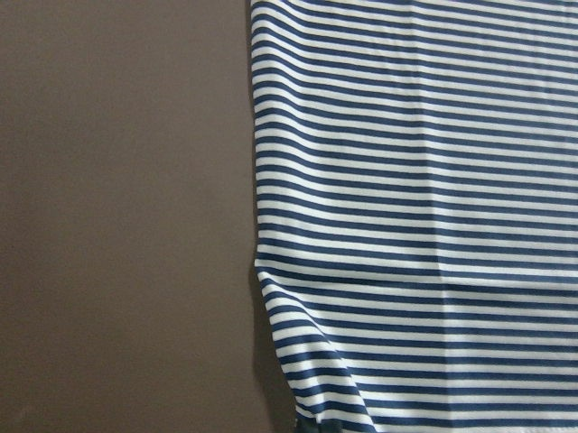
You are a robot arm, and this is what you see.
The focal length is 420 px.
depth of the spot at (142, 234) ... 17.9 centimeters
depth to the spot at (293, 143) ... 19.4 centimeters
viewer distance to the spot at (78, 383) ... 16.7 centimeters
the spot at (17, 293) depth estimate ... 17.0 centimeters
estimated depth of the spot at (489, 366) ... 19.1 centimeters
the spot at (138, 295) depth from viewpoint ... 17.5 centimeters
